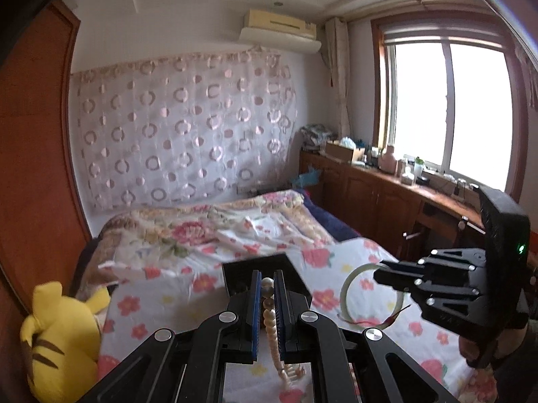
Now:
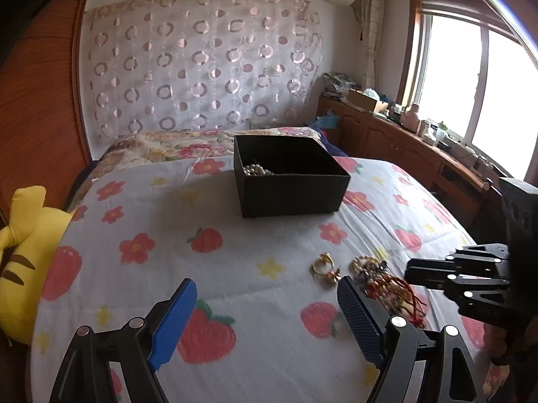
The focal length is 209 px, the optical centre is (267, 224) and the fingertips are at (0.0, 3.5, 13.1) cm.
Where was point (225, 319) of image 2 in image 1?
out of view
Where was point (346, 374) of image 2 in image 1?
out of view
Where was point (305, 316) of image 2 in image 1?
[282, 398]
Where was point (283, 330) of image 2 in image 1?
out of view
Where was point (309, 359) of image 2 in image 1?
out of view
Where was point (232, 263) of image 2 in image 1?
[233, 369]
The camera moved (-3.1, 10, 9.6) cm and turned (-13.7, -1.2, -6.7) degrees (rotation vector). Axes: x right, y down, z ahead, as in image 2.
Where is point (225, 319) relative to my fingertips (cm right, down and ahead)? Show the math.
In image 1: out of view, so can't triangulate
Depth ≈ 14.8 cm
Right of the camera ≈ -3.3 cm
Down from the camera ≈ 7.4 cm
Offset = (right, down, depth) − fingertips = (-3.3, 7.4, 14.8) − (0.0, 3.5, 13.1) = (-3.3, 3.9, 1.7) cm
Would the fingertips close on that exact spot? no
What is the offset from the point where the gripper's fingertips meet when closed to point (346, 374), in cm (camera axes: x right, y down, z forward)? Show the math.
In image 1: out of view, so can't triangulate
Depth ≈ 11.9 cm
Right of the camera ≈ 5.9 cm
Down from the camera ≈ 11.3 cm
Offset = (right, down, depth) − fingertips = (5.9, 11.3, 11.9) − (0.0, 3.5, 13.1) = (5.9, 7.8, -1.2) cm
Would the fingertips close on that exact spot? no
